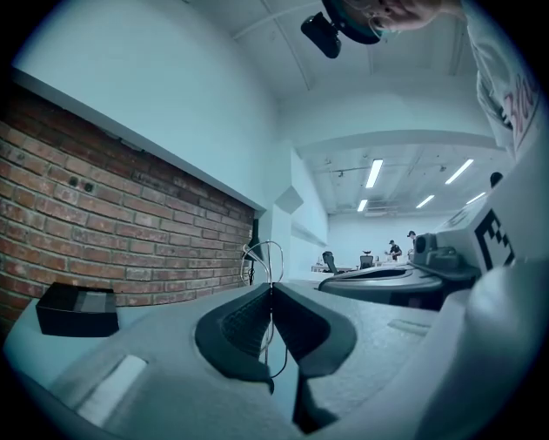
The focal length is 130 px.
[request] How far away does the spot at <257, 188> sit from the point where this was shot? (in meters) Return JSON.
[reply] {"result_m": 0.996}
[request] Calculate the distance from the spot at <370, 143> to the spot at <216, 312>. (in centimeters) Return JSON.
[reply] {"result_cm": 162.0}
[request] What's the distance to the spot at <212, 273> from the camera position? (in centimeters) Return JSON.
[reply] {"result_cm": 73.2}
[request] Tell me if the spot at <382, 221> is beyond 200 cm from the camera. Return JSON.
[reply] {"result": true}
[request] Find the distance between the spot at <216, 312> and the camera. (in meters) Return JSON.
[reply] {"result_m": 0.061}
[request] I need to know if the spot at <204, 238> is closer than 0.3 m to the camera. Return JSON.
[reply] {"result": false}
